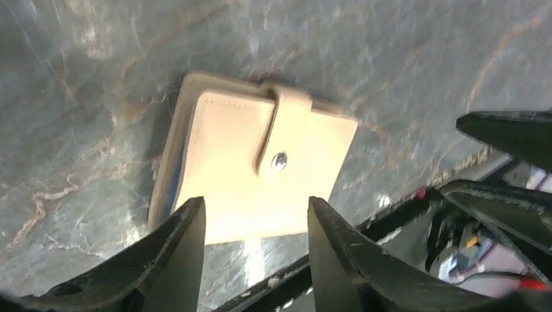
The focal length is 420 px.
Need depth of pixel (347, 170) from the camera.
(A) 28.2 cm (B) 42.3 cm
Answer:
(A) 28.2 cm
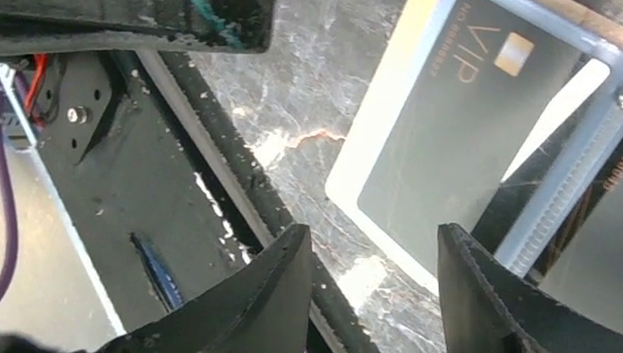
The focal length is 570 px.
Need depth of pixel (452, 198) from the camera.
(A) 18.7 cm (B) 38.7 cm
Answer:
(A) 18.7 cm
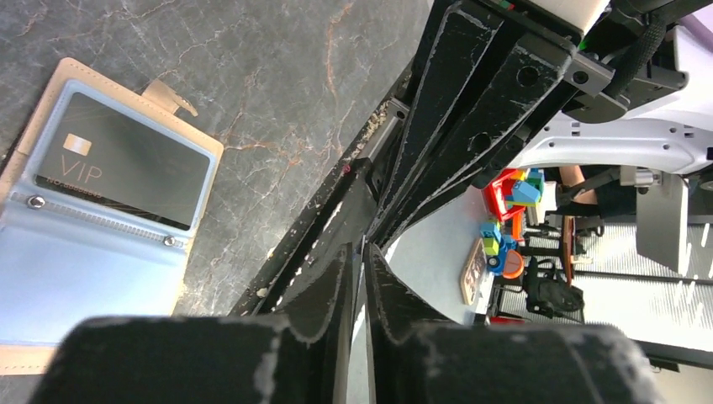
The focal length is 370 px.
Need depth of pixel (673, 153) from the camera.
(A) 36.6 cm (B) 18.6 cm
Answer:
(A) 36.6 cm
